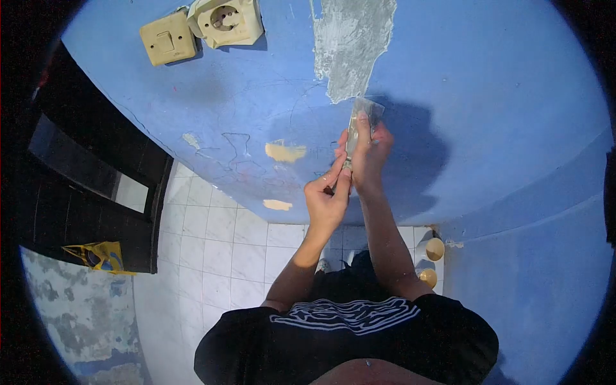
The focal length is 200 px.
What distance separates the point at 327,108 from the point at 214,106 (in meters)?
0.216

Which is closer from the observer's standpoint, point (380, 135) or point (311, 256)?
point (380, 135)

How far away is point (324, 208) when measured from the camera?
31.5 cm

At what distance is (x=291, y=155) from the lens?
1.668 feet

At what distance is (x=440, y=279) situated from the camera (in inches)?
56.84

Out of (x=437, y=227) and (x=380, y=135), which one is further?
(x=437, y=227)

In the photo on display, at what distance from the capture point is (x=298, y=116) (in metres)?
0.355

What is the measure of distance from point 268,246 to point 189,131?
1.319 meters

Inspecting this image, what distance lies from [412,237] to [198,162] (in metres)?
1.634

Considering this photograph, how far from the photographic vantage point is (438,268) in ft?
4.824

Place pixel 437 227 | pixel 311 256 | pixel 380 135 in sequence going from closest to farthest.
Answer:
pixel 380 135
pixel 311 256
pixel 437 227

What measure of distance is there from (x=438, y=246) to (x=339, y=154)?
1421 mm

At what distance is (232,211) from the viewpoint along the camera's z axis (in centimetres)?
170.3

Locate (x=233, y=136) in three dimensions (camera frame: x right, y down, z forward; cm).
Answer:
(-19.7, -14.0, 41.4)

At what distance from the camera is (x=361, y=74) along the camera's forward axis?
0.246m

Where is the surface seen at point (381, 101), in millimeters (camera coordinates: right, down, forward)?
(107, -161, 294)

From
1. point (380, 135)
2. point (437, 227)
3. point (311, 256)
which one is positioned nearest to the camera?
point (380, 135)

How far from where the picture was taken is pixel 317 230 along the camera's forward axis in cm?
33.1

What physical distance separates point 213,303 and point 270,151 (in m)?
1.575

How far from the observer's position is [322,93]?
29.1 centimetres

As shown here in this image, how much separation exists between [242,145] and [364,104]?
1.009 feet

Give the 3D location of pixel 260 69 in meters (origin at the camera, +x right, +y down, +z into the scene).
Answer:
(-0.084, -0.189, 0.238)
